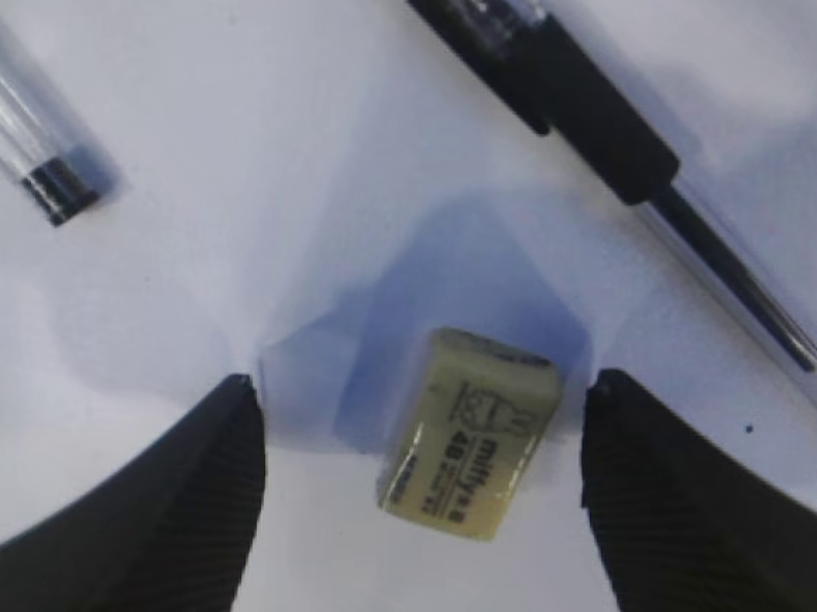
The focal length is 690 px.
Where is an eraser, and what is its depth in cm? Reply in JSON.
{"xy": [470, 435], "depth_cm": 11.4}
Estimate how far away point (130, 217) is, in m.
0.116
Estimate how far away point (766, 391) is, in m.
0.124
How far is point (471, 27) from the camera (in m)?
0.097
